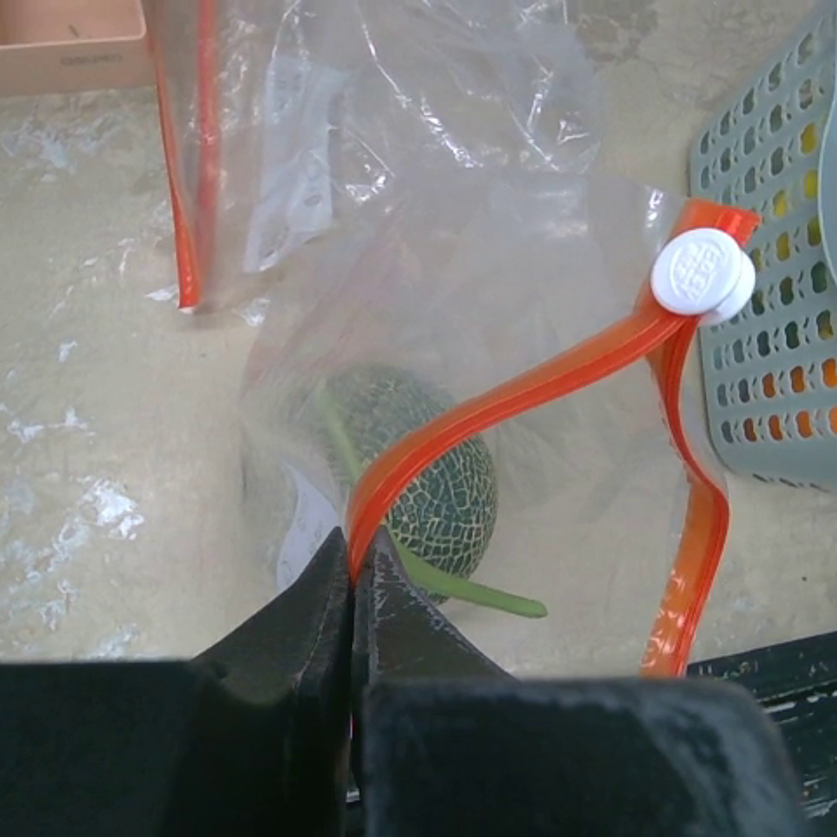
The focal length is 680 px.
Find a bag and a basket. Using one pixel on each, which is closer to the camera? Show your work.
Bag: pixel (297, 103), depth: about 40.2 cm
Basket: pixel (797, 149), depth: about 31.0 cm
Compare the depths: 31.0 < 40.2
Closer: basket
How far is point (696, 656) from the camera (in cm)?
40.9
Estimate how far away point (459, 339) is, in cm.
40.5
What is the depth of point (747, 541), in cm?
42.2
